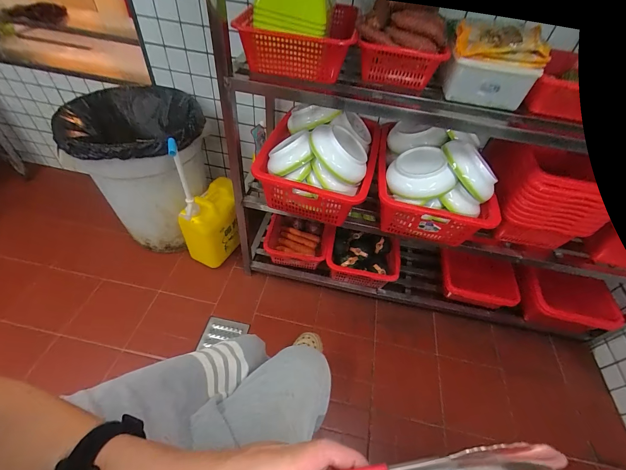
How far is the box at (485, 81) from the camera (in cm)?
81.0
